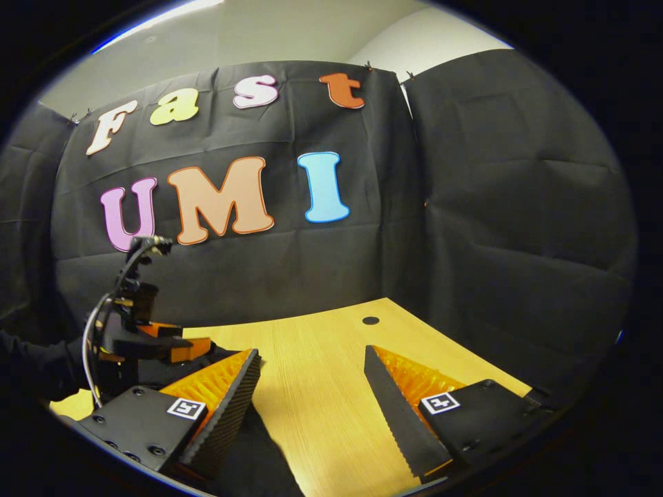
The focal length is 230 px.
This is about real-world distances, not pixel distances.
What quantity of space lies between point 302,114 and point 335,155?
252 millimetres

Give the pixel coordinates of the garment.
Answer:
[260,455]

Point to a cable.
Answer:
(86,348)

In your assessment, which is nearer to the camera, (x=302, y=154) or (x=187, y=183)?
(x=187, y=183)

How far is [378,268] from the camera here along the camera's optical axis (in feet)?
2.920

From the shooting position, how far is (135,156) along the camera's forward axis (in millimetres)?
578

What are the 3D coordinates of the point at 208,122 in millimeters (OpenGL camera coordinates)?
(-459, 591, -675)

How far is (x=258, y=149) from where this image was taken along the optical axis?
0.734 metres

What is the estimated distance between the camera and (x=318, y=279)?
811mm

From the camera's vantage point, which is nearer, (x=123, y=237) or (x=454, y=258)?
(x=123, y=237)

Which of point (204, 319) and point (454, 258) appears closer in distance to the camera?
point (204, 319)

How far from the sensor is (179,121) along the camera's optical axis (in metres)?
0.633

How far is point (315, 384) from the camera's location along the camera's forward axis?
0.370 m

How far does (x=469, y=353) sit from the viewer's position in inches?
15.83

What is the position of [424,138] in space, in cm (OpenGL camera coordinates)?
(46.0, 60.6, -91.4)

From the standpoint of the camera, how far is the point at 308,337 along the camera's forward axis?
0.565 metres

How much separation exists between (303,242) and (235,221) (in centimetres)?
25.0

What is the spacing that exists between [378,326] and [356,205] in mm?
500

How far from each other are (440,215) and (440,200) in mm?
76
